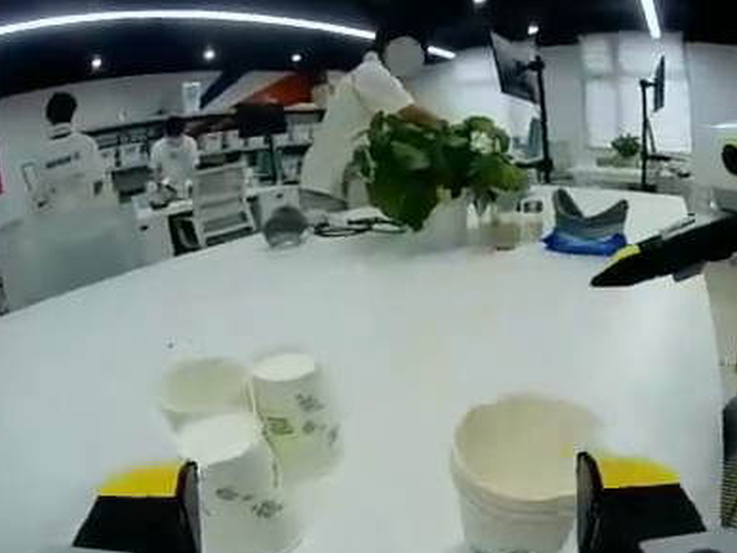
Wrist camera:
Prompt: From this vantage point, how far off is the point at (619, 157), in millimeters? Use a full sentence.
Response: From where the picture was taken, the point at (619, 157) is about 3544 mm away.

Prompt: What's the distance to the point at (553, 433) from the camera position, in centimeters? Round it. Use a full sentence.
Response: The point at (553, 433) is at a depth of 17 cm.

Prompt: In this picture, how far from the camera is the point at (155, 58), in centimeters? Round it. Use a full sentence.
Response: From the viewpoint of this photo, the point at (155, 58) is 427 cm away.

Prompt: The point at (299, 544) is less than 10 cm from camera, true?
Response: No.

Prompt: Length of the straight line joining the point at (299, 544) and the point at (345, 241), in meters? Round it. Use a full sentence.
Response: The estimated distance from the point at (345, 241) to the point at (299, 544) is 0.86 m.

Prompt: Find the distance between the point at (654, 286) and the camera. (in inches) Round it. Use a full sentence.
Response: The point at (654, 286) is at a depth of 21 in.

